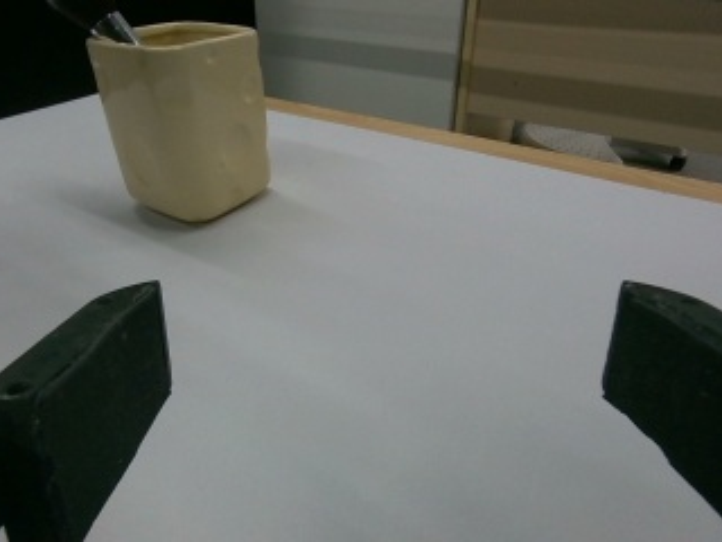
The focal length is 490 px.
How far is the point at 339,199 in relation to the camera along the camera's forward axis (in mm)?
350

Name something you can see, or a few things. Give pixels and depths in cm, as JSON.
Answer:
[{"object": "cup", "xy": [186, 120], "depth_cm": 27.5}]

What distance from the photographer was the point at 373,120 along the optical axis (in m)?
0.553

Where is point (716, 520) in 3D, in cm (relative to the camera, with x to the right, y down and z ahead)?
(11.3, 8.0, 16.0)

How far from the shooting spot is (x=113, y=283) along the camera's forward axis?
0.264 meters

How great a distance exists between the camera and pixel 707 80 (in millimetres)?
1150

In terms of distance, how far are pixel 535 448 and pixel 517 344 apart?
5.5 cm

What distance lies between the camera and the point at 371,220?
1.065ft

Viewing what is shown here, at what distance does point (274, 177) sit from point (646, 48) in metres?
1.181

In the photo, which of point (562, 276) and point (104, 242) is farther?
point (104, 242)

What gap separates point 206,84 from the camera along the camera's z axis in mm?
273

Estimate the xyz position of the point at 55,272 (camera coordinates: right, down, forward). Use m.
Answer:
(-0.175, 0.001, 0.273)

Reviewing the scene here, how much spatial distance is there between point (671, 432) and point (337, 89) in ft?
5.568

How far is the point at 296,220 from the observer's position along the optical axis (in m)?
0.324

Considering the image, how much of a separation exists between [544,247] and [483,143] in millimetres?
237

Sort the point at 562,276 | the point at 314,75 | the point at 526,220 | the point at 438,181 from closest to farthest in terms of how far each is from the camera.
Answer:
the point at 562,276, the point at 526,220, the point at 438,181, the point at 314,75

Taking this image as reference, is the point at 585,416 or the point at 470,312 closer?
the point at 585,416

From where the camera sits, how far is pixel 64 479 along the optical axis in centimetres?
6.2
